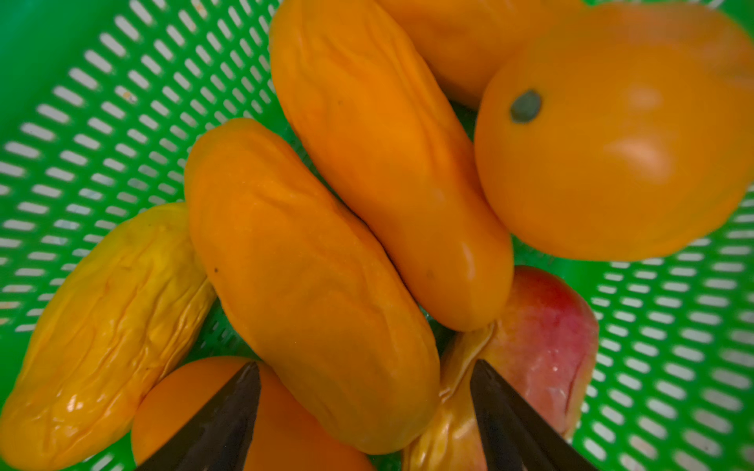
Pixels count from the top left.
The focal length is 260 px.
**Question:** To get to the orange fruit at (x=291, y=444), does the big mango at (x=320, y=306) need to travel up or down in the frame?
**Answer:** down

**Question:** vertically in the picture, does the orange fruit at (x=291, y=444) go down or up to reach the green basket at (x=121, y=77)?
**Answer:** up

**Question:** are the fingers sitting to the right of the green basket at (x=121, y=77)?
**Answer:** Yes.

